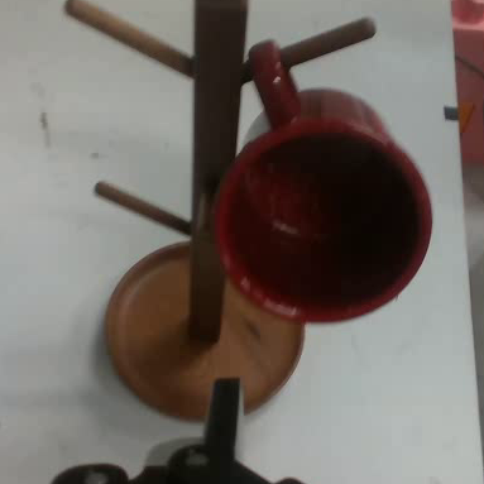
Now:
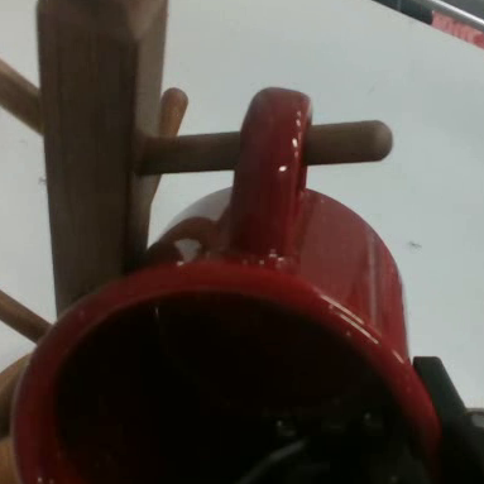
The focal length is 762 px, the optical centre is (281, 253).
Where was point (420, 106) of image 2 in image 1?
hidden
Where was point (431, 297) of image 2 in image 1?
hidden
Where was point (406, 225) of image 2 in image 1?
hidden
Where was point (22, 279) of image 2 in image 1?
[104, 224]
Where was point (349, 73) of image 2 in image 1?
[294, 17]
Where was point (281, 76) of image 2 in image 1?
hidden
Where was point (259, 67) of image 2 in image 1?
hidden
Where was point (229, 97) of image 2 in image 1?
hidden
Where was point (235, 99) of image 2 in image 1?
hidden
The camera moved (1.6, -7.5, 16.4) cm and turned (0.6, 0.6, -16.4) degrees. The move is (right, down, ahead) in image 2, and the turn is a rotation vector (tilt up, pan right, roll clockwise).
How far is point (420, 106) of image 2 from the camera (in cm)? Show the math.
Match in image 1: hidden, so can't triangulate
Depth ≈ 62.7 cm
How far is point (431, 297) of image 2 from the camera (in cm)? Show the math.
Match in image 1: hidden, so can't triangulate
Depth ≈ 53.5 cm
